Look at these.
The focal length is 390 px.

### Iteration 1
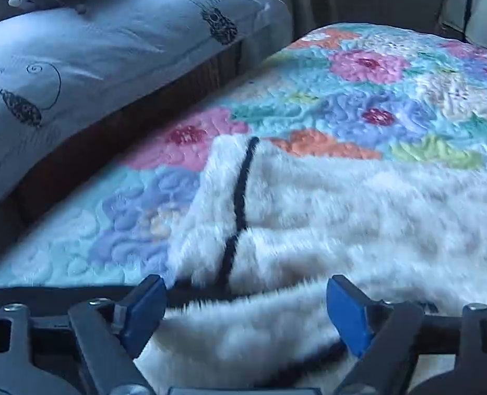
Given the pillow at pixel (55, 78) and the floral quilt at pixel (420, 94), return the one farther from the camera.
The floral quilt

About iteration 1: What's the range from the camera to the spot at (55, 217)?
387 millimeters


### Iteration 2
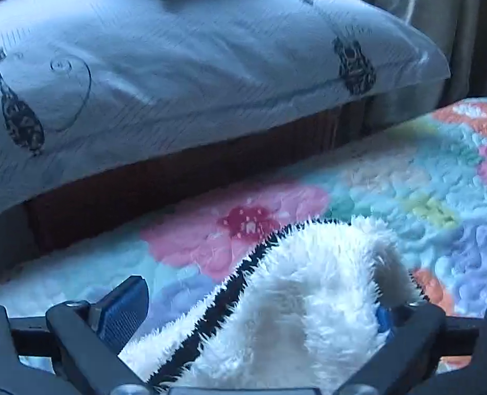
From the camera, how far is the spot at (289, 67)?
373 millimeters

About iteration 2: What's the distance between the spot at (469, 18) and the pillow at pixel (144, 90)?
789 millimeters

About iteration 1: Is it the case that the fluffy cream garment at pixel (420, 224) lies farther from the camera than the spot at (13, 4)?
No

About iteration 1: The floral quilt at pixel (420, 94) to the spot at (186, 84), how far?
360 millimeters

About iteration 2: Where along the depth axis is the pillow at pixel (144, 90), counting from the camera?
308 millimeters

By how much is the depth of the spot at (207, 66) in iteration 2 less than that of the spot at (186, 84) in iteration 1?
234 millimeters

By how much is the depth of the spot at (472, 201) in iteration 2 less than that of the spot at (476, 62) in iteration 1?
274 millimeters

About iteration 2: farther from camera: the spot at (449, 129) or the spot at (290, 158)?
The spot at (449, 129)

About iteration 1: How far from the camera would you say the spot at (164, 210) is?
390 millimeters

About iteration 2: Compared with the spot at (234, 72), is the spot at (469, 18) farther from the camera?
Yes

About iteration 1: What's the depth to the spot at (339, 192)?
340 millimeters

